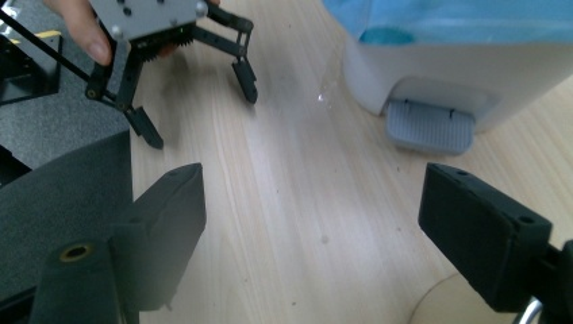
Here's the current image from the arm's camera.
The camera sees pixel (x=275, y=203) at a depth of 25.0 cm.
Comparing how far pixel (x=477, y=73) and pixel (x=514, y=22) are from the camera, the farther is pixel (x=477, y=73).
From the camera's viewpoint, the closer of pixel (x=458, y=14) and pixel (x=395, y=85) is pixel (x=458, y=14).
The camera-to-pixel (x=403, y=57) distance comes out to 20.1 cm.
